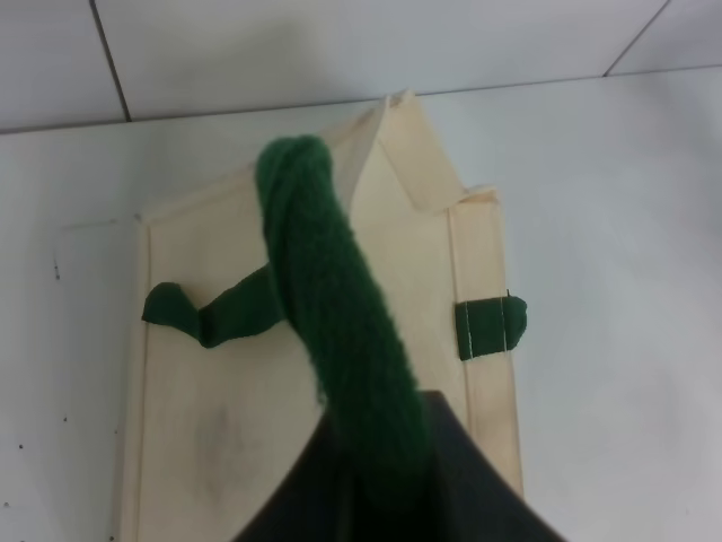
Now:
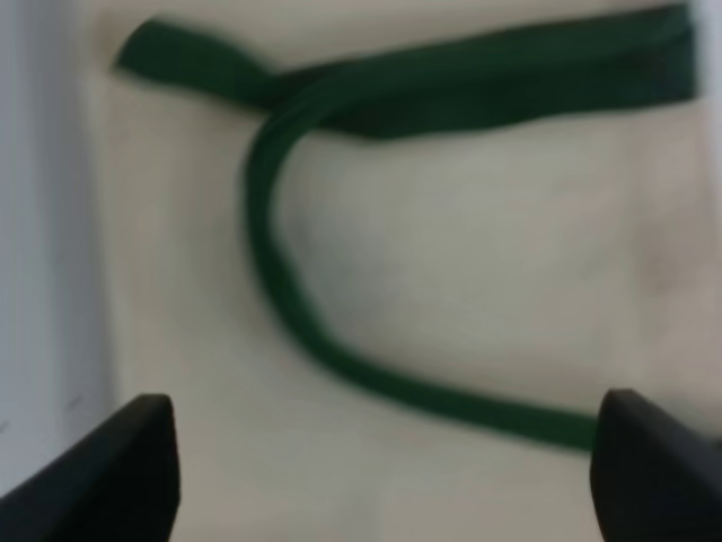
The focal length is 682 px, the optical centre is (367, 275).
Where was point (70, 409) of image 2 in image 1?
out of view
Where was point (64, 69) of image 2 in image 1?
[131, 316]
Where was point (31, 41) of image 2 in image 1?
[112, 298]
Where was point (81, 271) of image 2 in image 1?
[125, 449]
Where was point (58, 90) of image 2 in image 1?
[125, 329]
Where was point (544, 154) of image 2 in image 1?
[430, 378]
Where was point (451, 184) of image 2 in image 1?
hidden
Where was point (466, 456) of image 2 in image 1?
out of view
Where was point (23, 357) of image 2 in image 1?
[78, 508]
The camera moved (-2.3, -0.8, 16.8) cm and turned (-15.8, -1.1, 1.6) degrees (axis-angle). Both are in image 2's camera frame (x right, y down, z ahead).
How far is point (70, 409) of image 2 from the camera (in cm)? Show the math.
Same point in image 1: out of view, so can't triangulate
Depth by eye ≈ 30.8 cm
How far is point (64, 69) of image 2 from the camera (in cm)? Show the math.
Same point in image 1: (131, 316)
Lens distortion: small
Without the rotation = (131, 316) rotated by (15.8, 1.1, -1.6) degrees = (140, 133)
Shift in x = 140 - 64 = 76 px
Pixels from centre = 140 - 367 = -227 px
Depth = (focal length × move right - pixels from centre × move ahead) / shift = (682 × (-2.3) - (-227) × 16.8) / 76 = (-1568.6 - (-3813.6)) / 76 = 2245 / 76 = 29.5 cm
